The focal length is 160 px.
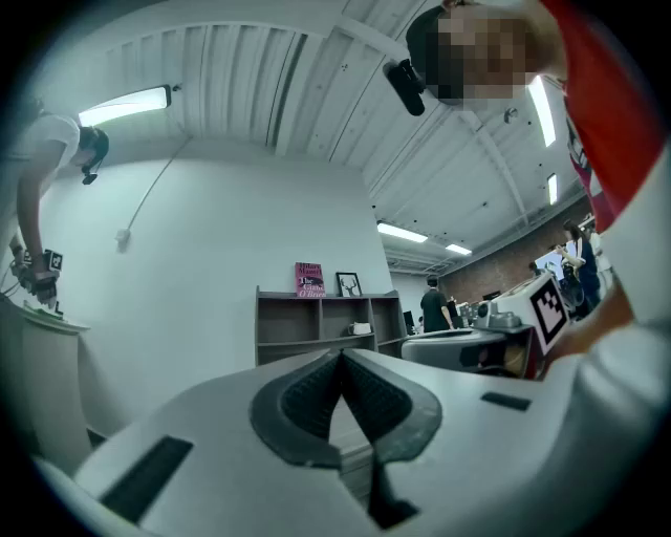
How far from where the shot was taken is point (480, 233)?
10.354 ft

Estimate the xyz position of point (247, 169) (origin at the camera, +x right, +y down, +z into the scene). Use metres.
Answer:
(-0.793, -0.887, 1.172)

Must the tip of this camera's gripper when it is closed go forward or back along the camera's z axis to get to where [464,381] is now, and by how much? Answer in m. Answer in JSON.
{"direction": "back", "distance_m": 0.061}

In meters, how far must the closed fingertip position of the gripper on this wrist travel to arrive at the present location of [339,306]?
0.868

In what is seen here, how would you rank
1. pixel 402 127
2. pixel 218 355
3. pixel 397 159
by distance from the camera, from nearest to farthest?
1. pixel 218 355
2. pixel 402 127
3. pixel 397 159

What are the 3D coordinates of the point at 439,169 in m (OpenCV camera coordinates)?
(1.509, -1.447, 1.845)

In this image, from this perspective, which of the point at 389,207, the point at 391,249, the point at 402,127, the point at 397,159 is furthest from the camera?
the point at 391,249

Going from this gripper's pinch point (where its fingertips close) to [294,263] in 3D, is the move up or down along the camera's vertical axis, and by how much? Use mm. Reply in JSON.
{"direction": "up", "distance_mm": 81}

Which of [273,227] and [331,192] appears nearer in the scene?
[273,227]

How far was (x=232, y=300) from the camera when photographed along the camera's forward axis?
0.748 meters

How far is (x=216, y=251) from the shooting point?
81.3cm

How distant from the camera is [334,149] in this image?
1627 millimetres

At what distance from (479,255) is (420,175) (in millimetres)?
3657

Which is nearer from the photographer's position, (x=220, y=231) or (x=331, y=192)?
(x=220, y=231)

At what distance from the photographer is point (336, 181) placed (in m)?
1.554

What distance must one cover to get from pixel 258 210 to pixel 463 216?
3.677m

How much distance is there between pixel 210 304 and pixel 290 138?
181.4 centimetres

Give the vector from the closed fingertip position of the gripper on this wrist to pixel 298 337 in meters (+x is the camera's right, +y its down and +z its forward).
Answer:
(-0.214, 0.320, 0.689)

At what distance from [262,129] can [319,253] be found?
1553 millimetres

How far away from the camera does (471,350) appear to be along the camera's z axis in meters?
0.101

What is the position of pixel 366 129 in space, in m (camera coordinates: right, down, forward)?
(0.338, -1.573, 1.434)

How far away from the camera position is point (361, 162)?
1.802m

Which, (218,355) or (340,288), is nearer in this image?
(218,355)

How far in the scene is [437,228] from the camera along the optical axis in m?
3.008

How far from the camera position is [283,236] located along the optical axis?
1037 millimetres

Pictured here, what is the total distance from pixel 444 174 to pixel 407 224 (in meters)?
1.165

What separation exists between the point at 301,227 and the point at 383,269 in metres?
0.725
